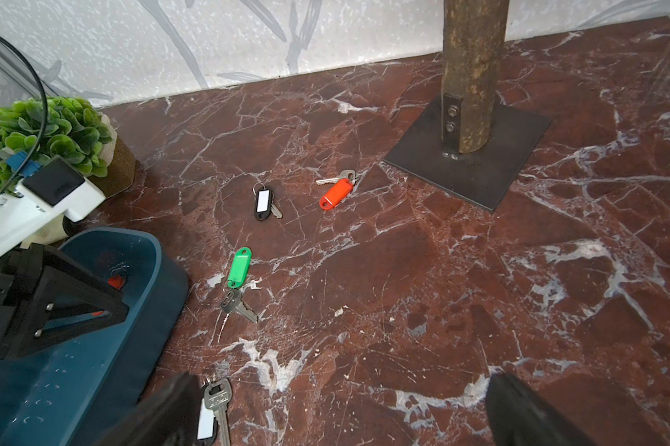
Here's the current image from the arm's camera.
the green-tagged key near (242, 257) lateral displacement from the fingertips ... Left: 12.2 centimetres
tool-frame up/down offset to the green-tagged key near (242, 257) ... Down: 11.9 centimetres
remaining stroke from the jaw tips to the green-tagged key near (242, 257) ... 23.7 centimetres
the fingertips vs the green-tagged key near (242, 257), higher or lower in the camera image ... Lower
